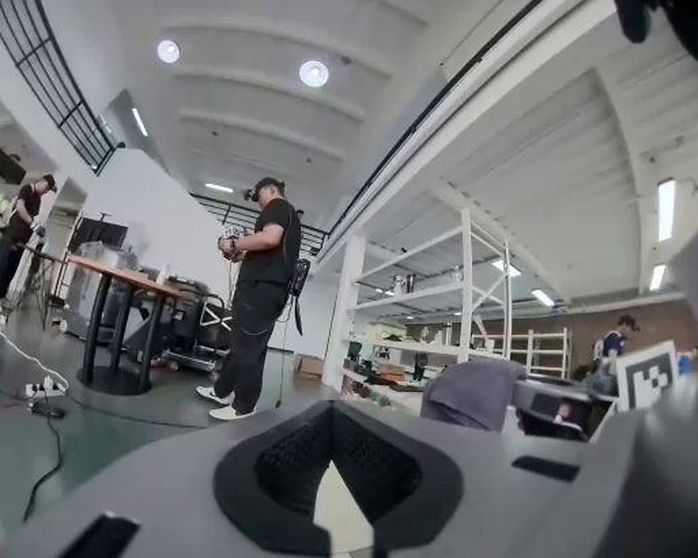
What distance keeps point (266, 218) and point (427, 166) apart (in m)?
1.56

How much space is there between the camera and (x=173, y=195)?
9.990ft

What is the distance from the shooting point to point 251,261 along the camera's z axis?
47.17 inches

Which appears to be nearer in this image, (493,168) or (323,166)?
(493,168)

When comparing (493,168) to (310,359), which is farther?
(310,359)

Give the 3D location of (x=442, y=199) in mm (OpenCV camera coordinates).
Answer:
(1088, -927, 2247)

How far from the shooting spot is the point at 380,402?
7.515 feet

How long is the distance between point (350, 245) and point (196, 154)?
6.77m

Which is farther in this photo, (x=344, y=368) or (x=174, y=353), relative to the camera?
(x=344, y=368)

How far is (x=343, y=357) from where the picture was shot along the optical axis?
272.2 centimetres

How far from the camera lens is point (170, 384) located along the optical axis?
1151 mm

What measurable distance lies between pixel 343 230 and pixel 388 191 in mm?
1449

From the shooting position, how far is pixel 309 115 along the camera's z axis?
178.52 inches

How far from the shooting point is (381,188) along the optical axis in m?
2.64

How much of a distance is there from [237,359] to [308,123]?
19.522 feet

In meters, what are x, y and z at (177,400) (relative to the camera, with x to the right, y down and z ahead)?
(-1.149, 0.811, 0.964)

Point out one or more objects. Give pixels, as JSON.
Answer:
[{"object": "cloth", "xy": [479, 394]}]

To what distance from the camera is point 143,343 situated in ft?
4.24
